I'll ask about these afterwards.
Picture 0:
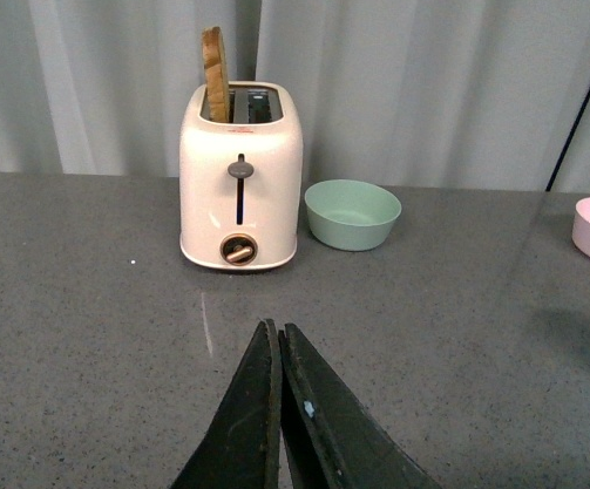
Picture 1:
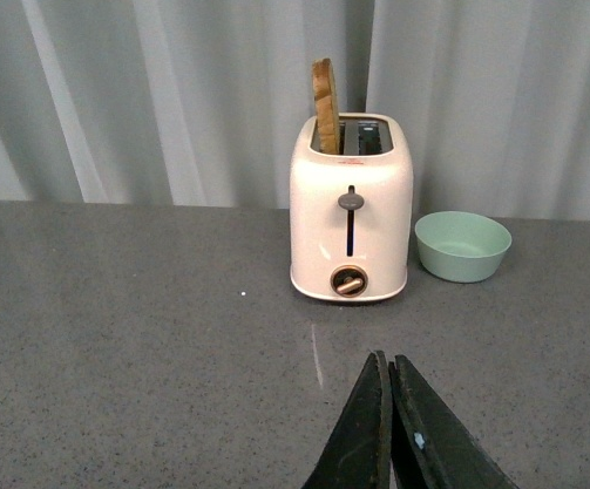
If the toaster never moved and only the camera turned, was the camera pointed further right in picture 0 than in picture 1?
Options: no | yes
yes
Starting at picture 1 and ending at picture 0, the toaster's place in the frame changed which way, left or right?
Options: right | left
left
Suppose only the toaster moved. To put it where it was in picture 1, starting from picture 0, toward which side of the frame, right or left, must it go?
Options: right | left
right
